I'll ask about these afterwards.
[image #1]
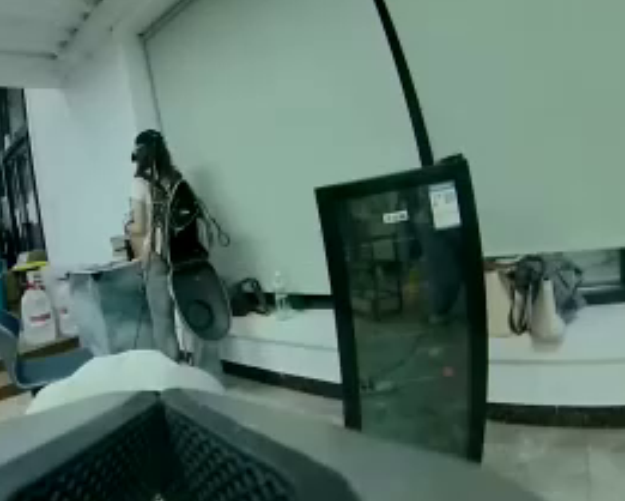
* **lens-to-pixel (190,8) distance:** 6.8 feet
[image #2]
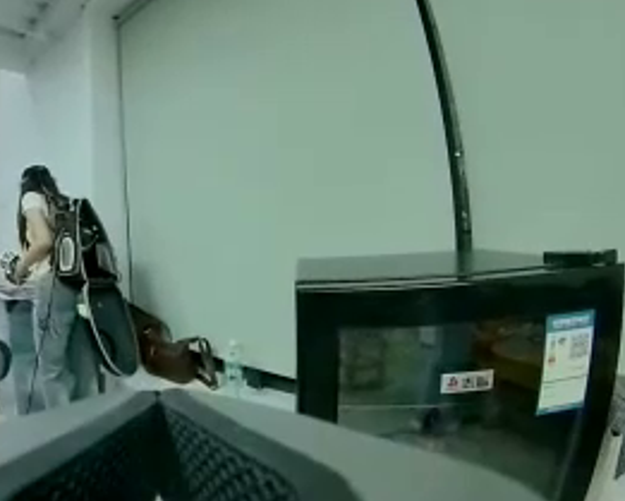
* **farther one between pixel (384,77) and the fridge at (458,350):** pixel (384,77)
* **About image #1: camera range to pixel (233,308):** 7.4 feet
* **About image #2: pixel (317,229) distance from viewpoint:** 4.6 feet
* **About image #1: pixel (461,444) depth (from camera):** 3.4 feet
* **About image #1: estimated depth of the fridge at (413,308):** 3.2 feet
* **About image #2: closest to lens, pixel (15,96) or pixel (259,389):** pixel (259,389)
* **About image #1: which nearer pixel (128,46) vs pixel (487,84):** pixel (487,84)
